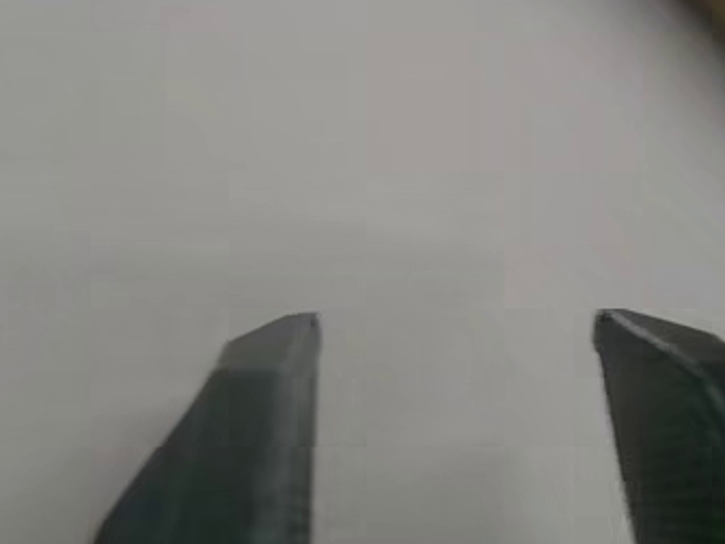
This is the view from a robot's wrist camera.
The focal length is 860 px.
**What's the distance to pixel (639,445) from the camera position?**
Looks like 8.7 centimetres.

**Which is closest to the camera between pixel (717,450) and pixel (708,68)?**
Pixel (717,450) is nearer.

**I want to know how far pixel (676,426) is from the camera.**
About 7.6 centimetres from the camera.

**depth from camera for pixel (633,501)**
Pixel (633,501) sits about 8.9 centimetres away.

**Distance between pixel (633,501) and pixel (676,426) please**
Around 1.6 centimetres, point to point.

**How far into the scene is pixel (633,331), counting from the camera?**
Roughly 8.8 centimetres.

